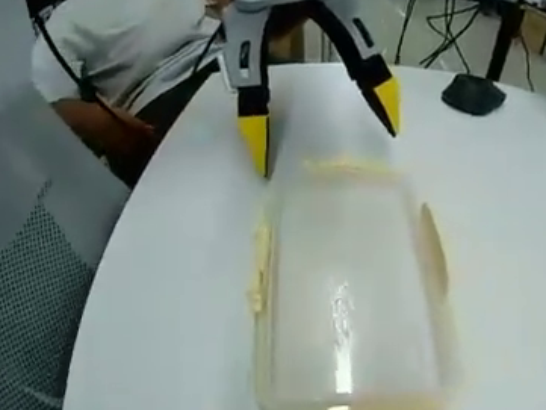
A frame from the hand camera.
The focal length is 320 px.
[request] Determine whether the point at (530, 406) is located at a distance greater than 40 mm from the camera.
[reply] Yep.
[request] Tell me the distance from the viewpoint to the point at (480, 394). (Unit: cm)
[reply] Depth: 12.0 cm.
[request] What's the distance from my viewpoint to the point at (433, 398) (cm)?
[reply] Approximately 12.5 cm.
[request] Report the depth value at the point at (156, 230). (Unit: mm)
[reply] Depth: 240 mm.
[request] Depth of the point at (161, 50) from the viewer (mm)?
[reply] Maybe 688 mm.
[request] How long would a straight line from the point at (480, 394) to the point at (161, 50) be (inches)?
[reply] 33.3 in
